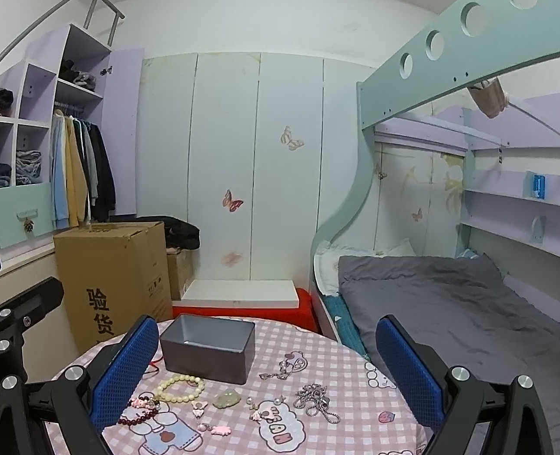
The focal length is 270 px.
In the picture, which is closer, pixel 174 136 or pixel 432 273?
pixel 432 273

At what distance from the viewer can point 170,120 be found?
57.83 inches

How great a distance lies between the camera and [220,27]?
4.535ft

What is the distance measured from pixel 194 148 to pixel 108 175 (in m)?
0.55

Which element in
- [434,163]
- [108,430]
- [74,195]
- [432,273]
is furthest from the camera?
[434,163]

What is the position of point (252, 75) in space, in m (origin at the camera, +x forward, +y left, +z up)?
(1.459, 0.157, 0.938)

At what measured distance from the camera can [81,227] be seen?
105.0cm

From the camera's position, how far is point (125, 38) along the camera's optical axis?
4.322 feet

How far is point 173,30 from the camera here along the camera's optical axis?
1.35 m

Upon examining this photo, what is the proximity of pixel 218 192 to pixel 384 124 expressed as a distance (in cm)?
111.0

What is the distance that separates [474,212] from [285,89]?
154.4cm

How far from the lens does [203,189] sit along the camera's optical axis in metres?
1.56

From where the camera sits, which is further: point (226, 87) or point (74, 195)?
point (226, 87)

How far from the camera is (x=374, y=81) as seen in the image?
1241 mm

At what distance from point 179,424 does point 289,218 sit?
140.8 centimetres

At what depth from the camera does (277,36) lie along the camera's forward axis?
4.674ft

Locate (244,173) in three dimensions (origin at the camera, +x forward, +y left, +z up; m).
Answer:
(1.563, 0.206, 0.321)

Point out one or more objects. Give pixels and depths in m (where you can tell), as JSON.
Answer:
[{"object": "cream bead bracelet", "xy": [180, 383]}, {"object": "pale green stone", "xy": [226, 399], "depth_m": 0.323}, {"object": "silver chain", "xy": [317, 399]}, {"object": "dark red bead bracelet", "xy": [139, 413]}, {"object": "grey open box", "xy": [209, 348], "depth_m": 0.362}]
